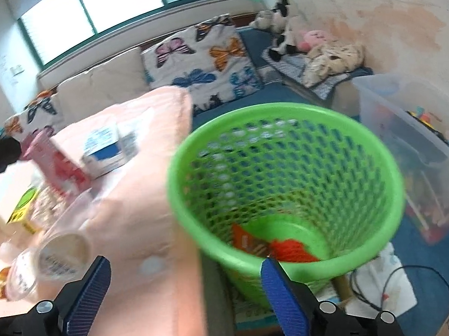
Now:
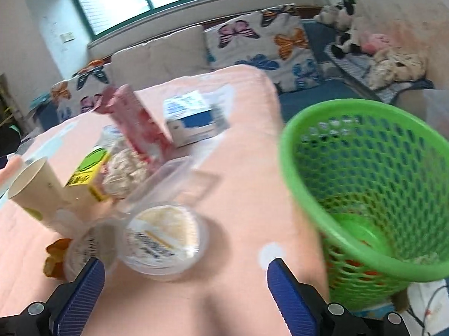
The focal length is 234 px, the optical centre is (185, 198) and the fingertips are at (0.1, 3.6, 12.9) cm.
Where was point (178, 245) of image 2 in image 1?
[78, 263]
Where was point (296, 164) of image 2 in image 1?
[181, 183]
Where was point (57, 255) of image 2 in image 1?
[3, 281]
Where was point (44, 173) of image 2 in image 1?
out of view
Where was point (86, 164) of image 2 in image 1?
[22, 202]
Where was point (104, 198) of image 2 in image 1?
[36, 230]
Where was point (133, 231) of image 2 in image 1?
[44, 256]
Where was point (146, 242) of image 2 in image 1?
[53, 263]
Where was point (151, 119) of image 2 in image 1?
[66, 159]
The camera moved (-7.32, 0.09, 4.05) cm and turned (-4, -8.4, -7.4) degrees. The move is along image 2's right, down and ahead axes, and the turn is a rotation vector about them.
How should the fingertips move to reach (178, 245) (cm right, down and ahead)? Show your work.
Match in image 1: (78, 263)
Lens distortion: too large to triangulate
Depth by eye ≈ 17.3 cm
Right of the camera = (x − centre x) × depth / focal length = (178 − 185) × 17.3 / 234 = -0.5 cm
Down from the camera = (y − centre y) × depth / focal length = (245 − 198) × 17.3 / 234 = 3.5 cm
Offset = (right, down, depth) − fingertips = (-0.5, 3.5, 17.3) − (0.1, 3.6, 12.9) = (-0.6, -0.1, 4.4) cm
Would the fingertips close on that exact spot? no
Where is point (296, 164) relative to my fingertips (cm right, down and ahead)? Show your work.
Match in image 1: (181, 183)
Lens distortion: too large to triangulate
Depth by eye ≈ 20.7 cm
Right of the camera ≈ 10.8 cm
Down from the camera ≈ -3.3 cm
Offset = (right, down, depth) − fingertips = (10.8, -3.3, 20.7) − (0.1, 3.6, 12.9) = (10.7, -6.9, 7.8) cm
Would the fingertips close on that exact spot? no
